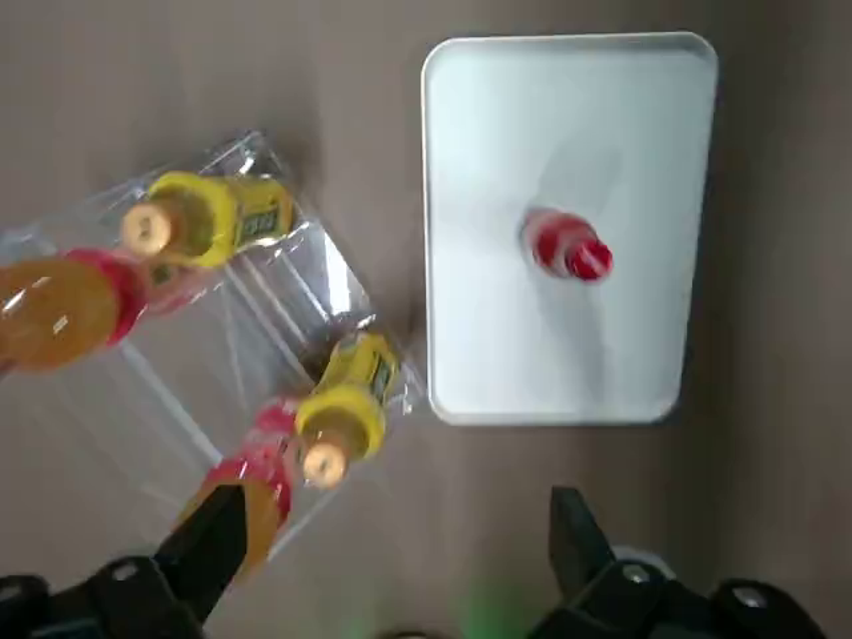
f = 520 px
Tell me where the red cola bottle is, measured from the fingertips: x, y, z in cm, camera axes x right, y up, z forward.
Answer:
(10.8, 10.5, 20.9)
